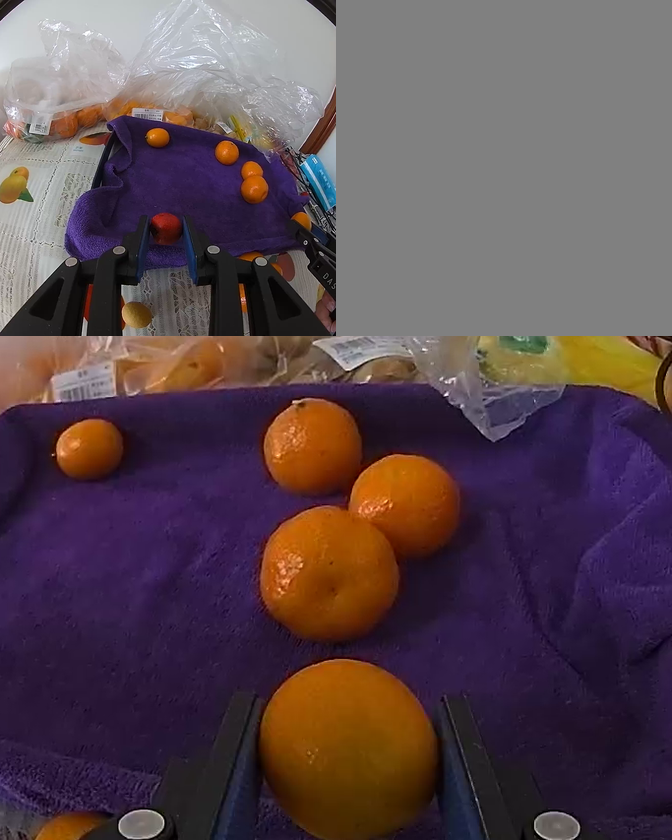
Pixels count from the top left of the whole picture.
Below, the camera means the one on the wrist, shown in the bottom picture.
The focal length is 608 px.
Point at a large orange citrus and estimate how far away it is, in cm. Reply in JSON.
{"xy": [347, 747], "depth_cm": 9.8}
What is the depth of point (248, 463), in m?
0.29
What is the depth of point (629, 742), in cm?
15.6
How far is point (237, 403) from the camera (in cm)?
28.4
